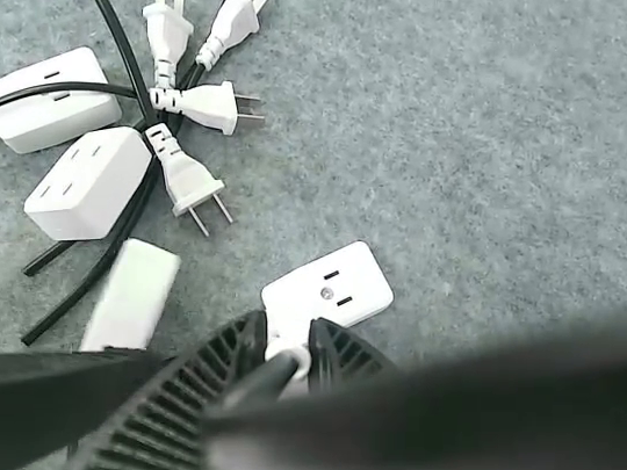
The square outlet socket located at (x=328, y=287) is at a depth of 8.6 inches.
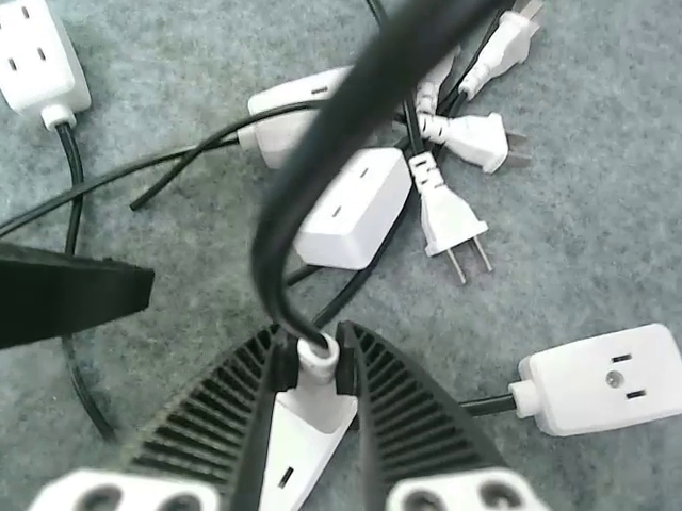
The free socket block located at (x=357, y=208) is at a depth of 6.4 inches.
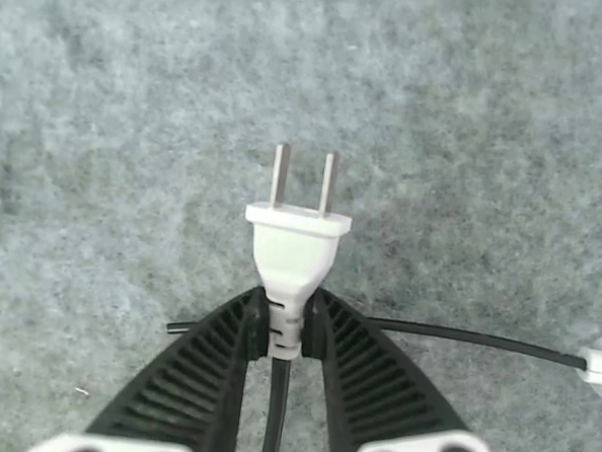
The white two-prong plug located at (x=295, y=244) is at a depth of 4.4 inches.
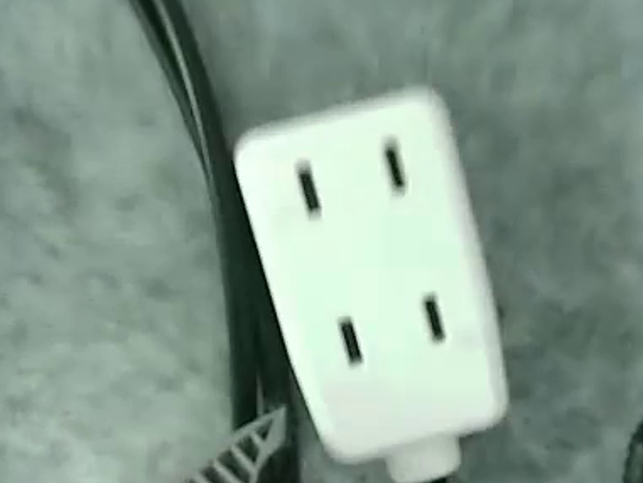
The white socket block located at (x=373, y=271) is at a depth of 4.0 inches.
